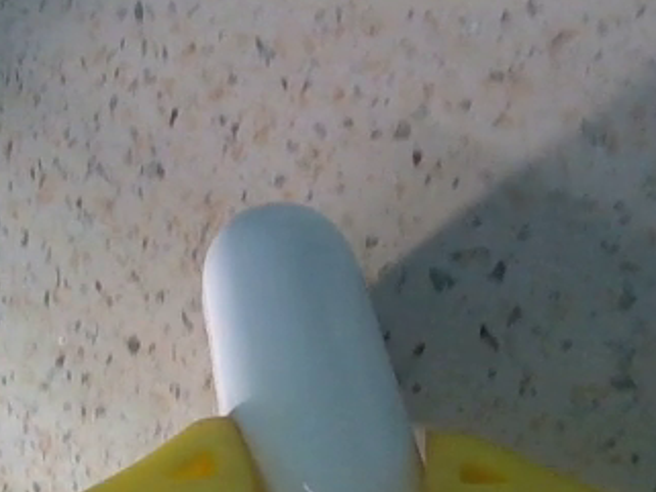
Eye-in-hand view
| point x=460, y=99 depth | 13.2 centimeters. |
| depth at point x=86, y=388 | 17.4 centimeters. |
| farther target (point x=236, y=488, point x=113, y=33) | Point x=113, y=33. |
| point x=297, y=488 to the white charging case seen at x=309, y=380 dist | 1.2 centimeters. |
| closer one (point x=513, y=15, point x=297, y=488) | Point x=297, y=488. |
